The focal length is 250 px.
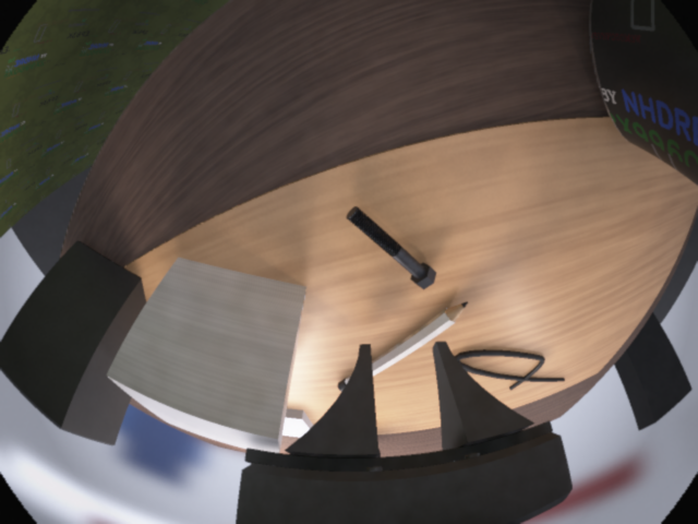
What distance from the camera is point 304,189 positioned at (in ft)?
0.240

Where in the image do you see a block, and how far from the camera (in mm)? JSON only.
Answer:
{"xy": [215, 354], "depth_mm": 68}

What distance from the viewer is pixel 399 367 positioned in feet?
0.465

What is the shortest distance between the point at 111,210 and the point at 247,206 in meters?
0.075

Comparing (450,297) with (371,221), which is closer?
(371,221)

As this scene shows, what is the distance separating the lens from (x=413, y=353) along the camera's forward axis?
0.131 meters

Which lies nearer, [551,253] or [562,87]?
[562,87]

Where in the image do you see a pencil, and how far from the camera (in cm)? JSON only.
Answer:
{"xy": [414, 340], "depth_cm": 11.2}

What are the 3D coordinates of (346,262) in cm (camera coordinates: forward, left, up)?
(9.1, 0.1, 0.0)

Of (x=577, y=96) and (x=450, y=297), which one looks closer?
(x=577, y=96)

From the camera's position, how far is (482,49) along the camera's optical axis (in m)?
0.044

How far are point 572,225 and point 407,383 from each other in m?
0.140

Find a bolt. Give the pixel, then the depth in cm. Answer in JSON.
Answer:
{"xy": [393, 248], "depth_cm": 7.9}

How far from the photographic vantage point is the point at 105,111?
0.389 metres

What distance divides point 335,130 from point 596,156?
94 millimetres

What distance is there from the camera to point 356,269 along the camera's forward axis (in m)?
0.092

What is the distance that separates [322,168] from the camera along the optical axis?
0.070m

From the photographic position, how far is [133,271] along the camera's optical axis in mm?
100

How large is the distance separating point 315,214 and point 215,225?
0.124ft

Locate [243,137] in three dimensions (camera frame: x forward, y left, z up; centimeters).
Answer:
(6.3, 3.1, 3.6)
